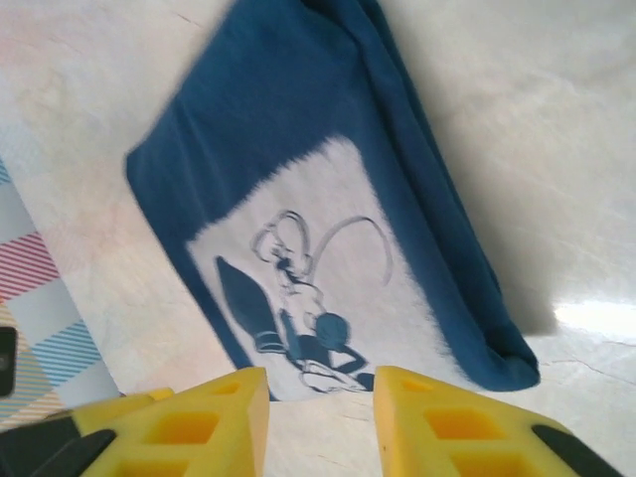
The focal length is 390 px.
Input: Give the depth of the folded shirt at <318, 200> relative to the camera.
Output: I'd estimate 188 mm.
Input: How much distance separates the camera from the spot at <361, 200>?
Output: About 169 mm from the camera.
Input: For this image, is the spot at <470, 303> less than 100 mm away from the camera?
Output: No
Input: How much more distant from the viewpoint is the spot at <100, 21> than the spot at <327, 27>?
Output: About 125 mm.
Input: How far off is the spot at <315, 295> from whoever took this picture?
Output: Estimated at 205 mm.
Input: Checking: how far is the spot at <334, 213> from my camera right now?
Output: Somewhere near 183 mm.
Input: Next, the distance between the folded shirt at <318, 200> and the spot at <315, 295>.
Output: That's roughly 51 mm.
